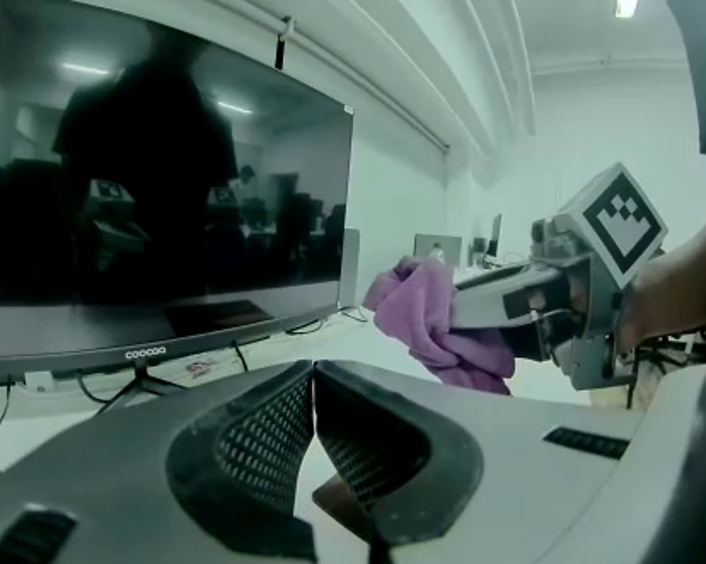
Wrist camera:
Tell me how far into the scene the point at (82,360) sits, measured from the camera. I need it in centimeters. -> 17.2 cm
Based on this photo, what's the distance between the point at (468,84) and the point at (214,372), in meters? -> 2.186 m
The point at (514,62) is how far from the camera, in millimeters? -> 1049 mm
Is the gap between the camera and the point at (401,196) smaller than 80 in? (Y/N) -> Y
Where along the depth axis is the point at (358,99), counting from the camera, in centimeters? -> 103.1 cm
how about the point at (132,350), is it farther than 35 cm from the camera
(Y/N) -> N
